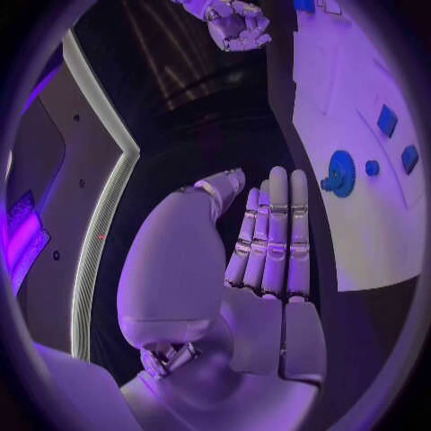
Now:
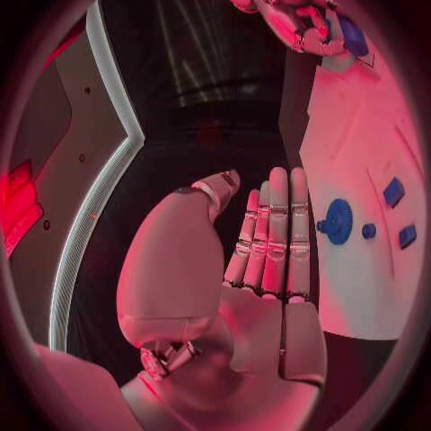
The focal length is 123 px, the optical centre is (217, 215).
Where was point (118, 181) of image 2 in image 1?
[120, 198]
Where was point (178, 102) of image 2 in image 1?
[166, 107]
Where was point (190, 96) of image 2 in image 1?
[178, 98]
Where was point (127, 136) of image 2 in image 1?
[122, 151]
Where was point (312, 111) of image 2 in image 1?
[297, 77]
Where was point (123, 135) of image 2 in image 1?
[118, 151]
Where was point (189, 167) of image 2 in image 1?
[187, 166]
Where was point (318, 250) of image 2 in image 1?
[326, 209]
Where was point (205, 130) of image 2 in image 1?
[197, 128]
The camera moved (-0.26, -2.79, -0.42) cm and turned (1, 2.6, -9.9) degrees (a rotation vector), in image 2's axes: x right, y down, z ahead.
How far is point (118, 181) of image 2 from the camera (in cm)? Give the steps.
Same point in image 1: (120, 198)
Lens distortion: too large to triangulate
Depth ≈ 116.5 cm
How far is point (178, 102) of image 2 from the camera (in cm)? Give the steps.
Same point in image 1: (166, 107)
Lens distortion: too large to triangulate
Depth ≈ 97.6 cm
